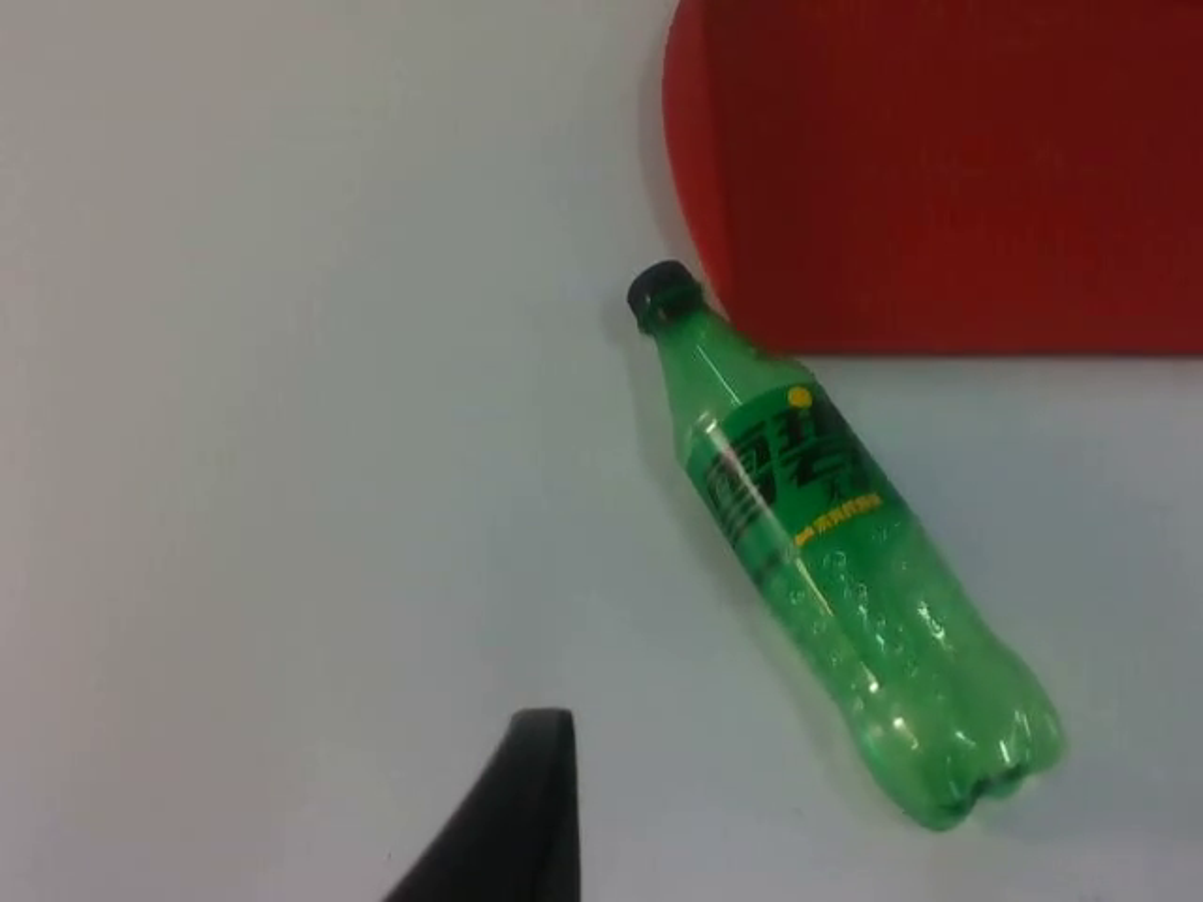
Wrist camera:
Is it a mistake to try to cover the cap at pixel (x=666, y=290) with a cloth cut exactly to the outline of the green bottle at pixel (x=950, y=718)?
(A) no (B) yes
A
Would the green bottle at pixel (x=950, y=718) take up more room on the table than the cap at pixel (x=666, y=290)?
(A) no (B) yes
B
If I push the green bottle at pixel (x=950, y=718) from its left side, will it move away from the centre or toward the centre of the photo?
(A) away from the centre (B) toward the centre
A
Is pulling the green bottle at pixel (x=950, y=718) to the left in the photo a way to move it away from the cap at pixel (x=666, y=290)?
(A) no (B) yes
A
